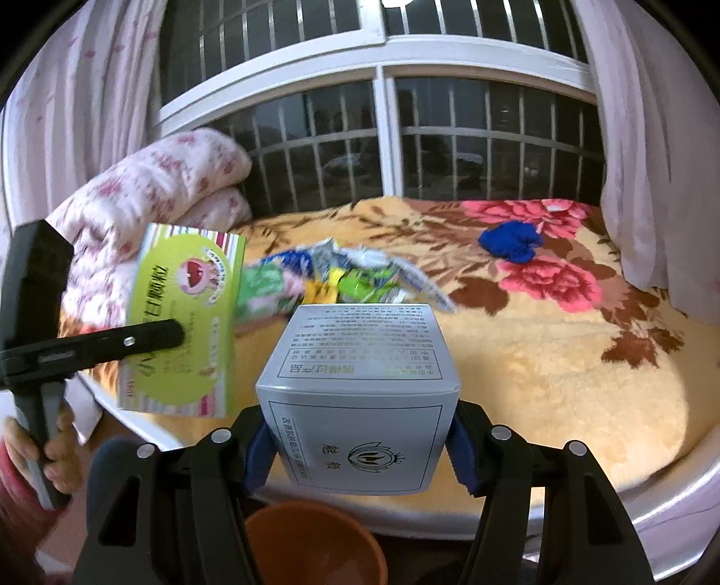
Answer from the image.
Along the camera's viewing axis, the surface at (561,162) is 60.4 centimeters out.
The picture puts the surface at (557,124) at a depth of 53.5 centimeters.
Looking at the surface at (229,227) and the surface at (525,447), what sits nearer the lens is the surface at (525,447).
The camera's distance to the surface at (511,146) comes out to 63.5 centimeters.
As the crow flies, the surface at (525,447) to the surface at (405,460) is 4.2 centimeters.
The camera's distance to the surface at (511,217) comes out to 59.8 centimeters.
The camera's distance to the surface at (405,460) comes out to 8.6 centimeters.
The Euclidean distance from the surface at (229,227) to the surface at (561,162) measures 102.1 centimeters.
